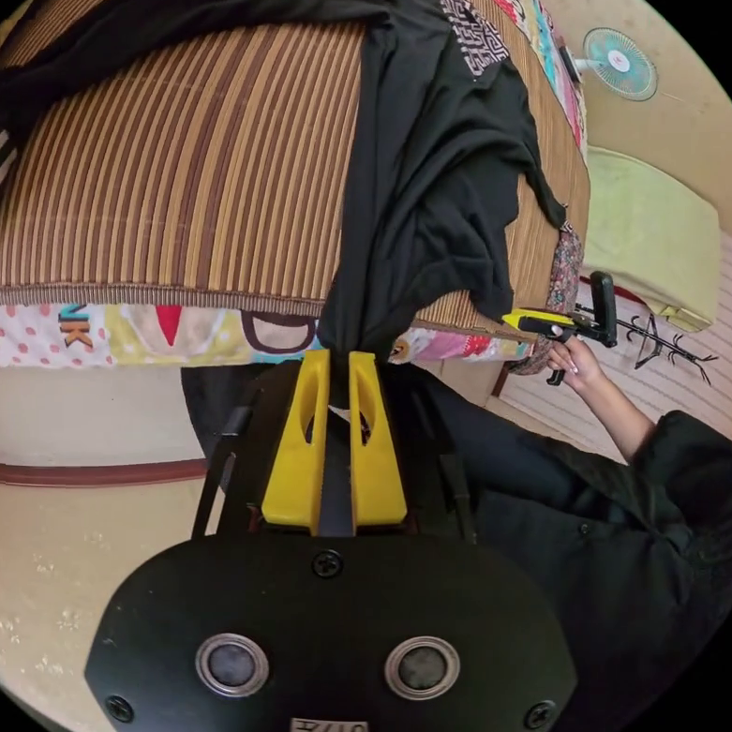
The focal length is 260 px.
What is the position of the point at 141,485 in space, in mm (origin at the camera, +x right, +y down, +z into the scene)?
(-1091, 614, 935)

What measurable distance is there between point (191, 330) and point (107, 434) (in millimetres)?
1219

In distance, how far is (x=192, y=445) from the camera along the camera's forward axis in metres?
1.100

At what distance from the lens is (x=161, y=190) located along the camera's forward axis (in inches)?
4.86

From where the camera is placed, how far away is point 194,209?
145 millimetres

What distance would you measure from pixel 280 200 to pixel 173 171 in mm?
88

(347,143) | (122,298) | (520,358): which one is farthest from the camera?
(520,358)

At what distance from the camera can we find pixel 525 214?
49.6 centimetres

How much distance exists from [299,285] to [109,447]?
1345 millimetres

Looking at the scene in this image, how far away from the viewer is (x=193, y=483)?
42.68 inches

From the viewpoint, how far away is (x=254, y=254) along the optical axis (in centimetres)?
19.0

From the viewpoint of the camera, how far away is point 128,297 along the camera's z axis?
14.0cm

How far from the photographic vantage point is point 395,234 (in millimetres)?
240

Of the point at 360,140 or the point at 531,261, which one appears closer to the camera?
the point at 360,140

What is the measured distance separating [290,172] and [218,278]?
0.105m

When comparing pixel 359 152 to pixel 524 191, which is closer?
pixel 359 152

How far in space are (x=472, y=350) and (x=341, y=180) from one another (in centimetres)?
43.9

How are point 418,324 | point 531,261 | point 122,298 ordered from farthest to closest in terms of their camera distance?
point 531,261 > point 418,324 > point 122,298

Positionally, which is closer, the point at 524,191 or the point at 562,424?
the point at 524,191

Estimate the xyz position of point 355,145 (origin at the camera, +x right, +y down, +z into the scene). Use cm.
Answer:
(-0.5, -19.7, 18.9)

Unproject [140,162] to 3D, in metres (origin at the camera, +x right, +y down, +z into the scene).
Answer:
(-0.152, -0.141, 0.104)

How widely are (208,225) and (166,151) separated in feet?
0.223

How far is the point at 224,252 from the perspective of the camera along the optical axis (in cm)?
17.3
